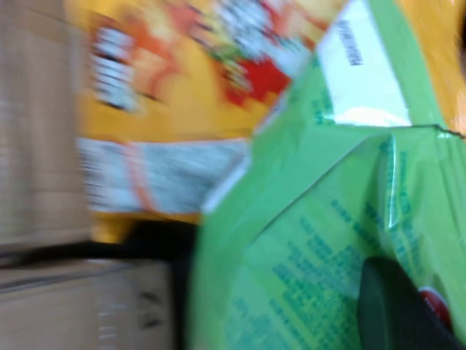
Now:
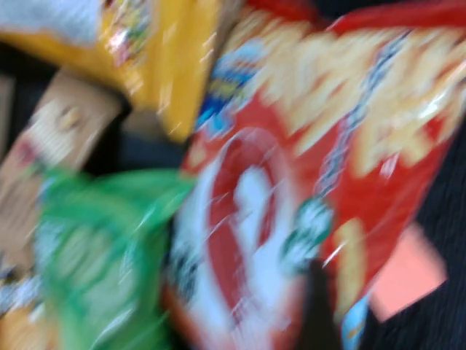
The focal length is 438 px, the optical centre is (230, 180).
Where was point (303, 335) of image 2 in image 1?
on the gripper
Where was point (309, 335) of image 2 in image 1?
on the gripper
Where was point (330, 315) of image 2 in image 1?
on the gripper
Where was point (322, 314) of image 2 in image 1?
on the gripper
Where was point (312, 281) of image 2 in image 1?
on the gripper
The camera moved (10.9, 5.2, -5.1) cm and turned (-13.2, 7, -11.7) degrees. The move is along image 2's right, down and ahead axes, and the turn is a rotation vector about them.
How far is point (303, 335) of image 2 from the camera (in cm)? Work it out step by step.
Match in image 1: it moves with the camera, so can't triangulate
Estimated depth ≈ 7.7 cm
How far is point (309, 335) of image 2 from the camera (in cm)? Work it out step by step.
Match in image 1: it moves with the camera, so can't triangulate
Estimated depth ≈ 7.7 cm
